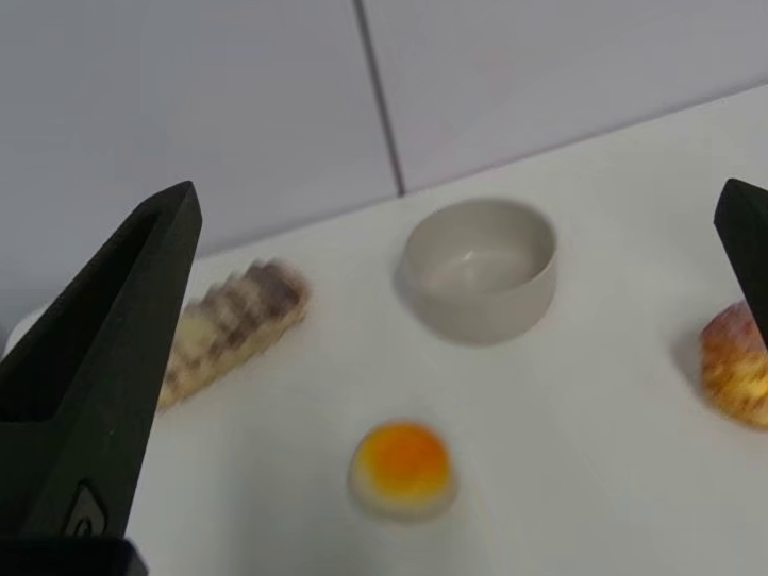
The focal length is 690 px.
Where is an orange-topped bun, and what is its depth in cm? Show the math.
Location: (402, 486)
Edge pixels: (350, 470), (451, 470)
Size in the image = 451 - 350 = 101 px
Actual size ~ 5.9 cm
Distance = focal length * actual size / size in the image = 690 * 5.9 / 101 = 40.3 cm
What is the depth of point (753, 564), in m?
0.352
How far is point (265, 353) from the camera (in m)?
0.537
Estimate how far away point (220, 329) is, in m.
0.513
